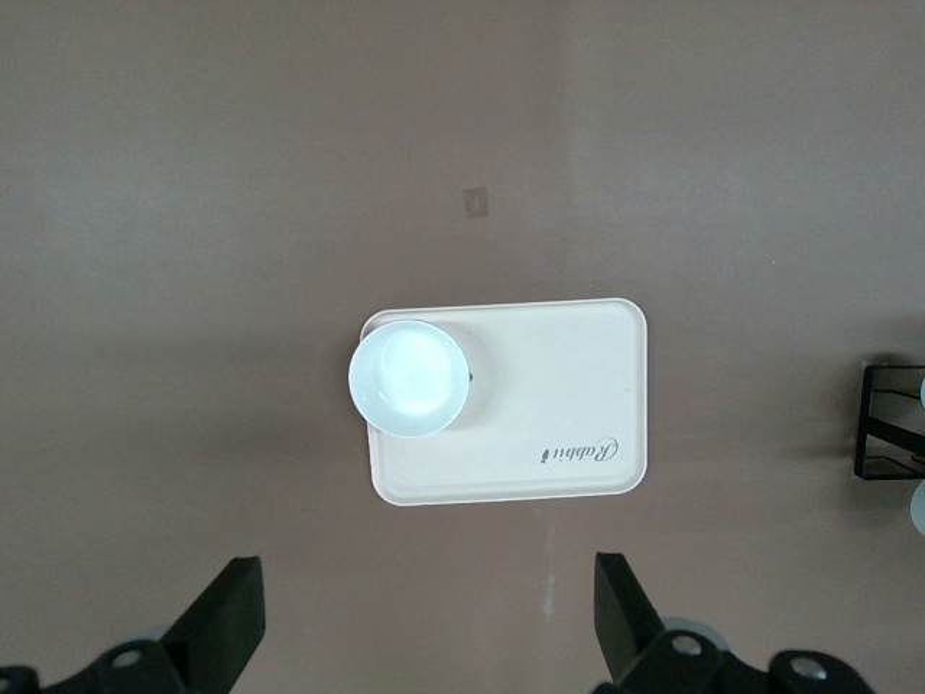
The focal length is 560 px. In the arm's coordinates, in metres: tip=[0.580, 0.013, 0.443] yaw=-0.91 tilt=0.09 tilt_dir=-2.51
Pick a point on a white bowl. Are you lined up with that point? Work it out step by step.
White bowl: pixel (409, 369)
Going straight down, the gripper lands at: (457, 345)
Offset right in the picture ≈ -0.052 m
Offset up in the picture ≈ -0.029 m
Picture right, in the arm's axes = (cos(yaw), sin(yaw)) = (cos(-0.91), sin(-0.91)) = (0.614, -0.790)
Picture up, in the arm's axes = (-sin(yaw), cos(yaw)) = (0.790, 0.614)
Move = offset right * picture right + offset up * picture up = -0.052 * (0.614, -0.790) + (-0.029) * (0.790, 0.614) = (-0.055, 0.023) m
New position = tip + move = (0.580, 0.013) + (-0.055, 0.023) = (0.525, 0.036) m
Distance to move = sqrt((-0.055)^2 + 0.023^2) = 0.060 m
Lined up (within 0.02 m)? 0.060 >= 0.02, so no
